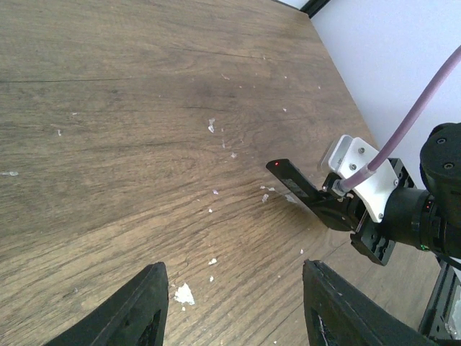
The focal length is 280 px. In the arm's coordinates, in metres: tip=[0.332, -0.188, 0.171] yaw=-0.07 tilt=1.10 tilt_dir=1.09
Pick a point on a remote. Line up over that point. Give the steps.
Remote: at (299, 189)
Spot straight below the gripper: (101, 310)
Error right in the image ≈ 0.195 m
Error up in the image ≈ 0.143 m
Image right, in the arm's axes = (cos(yaw), sin(yaw)) = (cos(-0.07), sin(-0.07)) = (0.998, -0.070)
Image up, in the arm's axes = (-sin(yaw), cos(yaw)) = (0.070, 0.998)
Move = error right × image right + error up × image up = 0.195 × (0.998, -0.070) + 0.143 × (0.070, 0.998) = (0.205, 0.129) m
New position = tip + move = (0.332, -0.188) + (0.205, 0.129) = (0.537, -0.059) m
Distance to move = √(0.205² + 0.129²) = 0.242 m
Lined up to begin with (within 0.02 m)? 0.242 ≥ 0.02, so no
